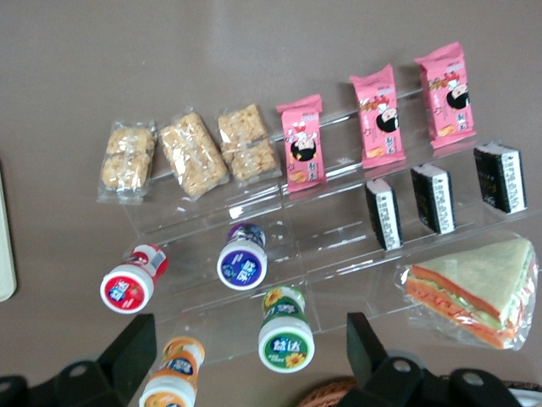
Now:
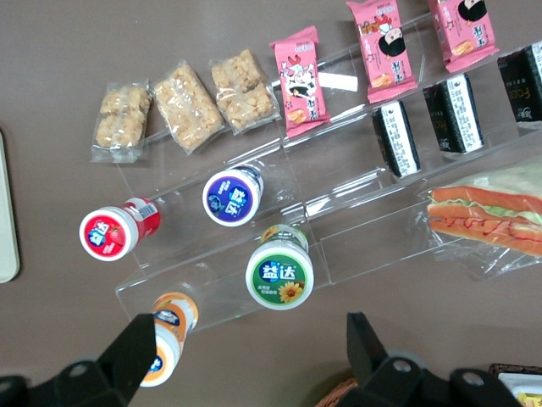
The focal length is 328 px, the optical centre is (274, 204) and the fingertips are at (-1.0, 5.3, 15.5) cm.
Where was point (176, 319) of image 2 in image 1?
[190, 367]
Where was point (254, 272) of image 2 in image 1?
[266, 345]
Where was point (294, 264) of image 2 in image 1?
[299, 340]
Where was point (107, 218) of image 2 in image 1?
[127, 278]
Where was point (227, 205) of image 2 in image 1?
[239, 273]
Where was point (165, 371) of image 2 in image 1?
out of view
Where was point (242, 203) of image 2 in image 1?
[252, 272]
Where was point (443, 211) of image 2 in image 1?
[418, 285]
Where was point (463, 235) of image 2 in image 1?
[433, 308]
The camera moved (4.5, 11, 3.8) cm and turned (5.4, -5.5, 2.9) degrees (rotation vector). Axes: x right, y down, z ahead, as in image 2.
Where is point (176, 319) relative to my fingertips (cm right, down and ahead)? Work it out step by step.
Match in image 1: (190, 367)
Lens distortion: small
With the camera's turn undone = (190, 367) rotated by (-5.4, 5.5, -2.9) degrees = (229, 407)
Shift in y = 407 − 319 = 88 px
Pixels from centre = 407 − 204 = 203 px
Depth = (focal length × move down − pixels from centre × move ahead) / shift = (328 × 11 − 203 × 3.8) / 88 = (3608 − 771.4) / 88 = 2836.6 / 88 = 32.2 cm
Right of the camera ≈ -9.8 cm
Down from the camera ≈ 11.4 cm
From the fingertips = (right, down, depth) − fingertips = (-9.8, 11.4, 32.2) − (-1.0, 5.3, 15.5) = (-8.8, 6.1, 16.7) cm
Between the fingers? no
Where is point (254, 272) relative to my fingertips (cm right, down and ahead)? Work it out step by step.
Match in image 1: (266, 345)
Lens distortion: small
With the camera's turn undone = (266, 345) rotated by (-5.4, 5.5, -2.9) degrees = (306, 383)
Shift in y = 383 − 272 = 111 px
Pixels from centre = 383 − 204 = 179 px
Depth = (focal length × move down − pixels from centre × move ahead) / shift = (328 × 11 − 179 × 3.8) / 111 = (3608 − 680.2) / 111 = 2927.8 / 111 = 26.4 cm
Right of the camera = (x − centre x) × depth / focal length = (254 − 274) × 26.4 / 328 = -1.6 cm
Down from the camera = (y − centre y) × depth / focal length = (272 − 204) × 26.4 / 328 = 5.5 cm
From the fingertips = (right, down, depth) − fingertips = (-1.6, 5.5, 26.4) − (-1.0, 5.3, 15.5) = (-0.6, 0.2, 10.9) cm
Between the fingers? no
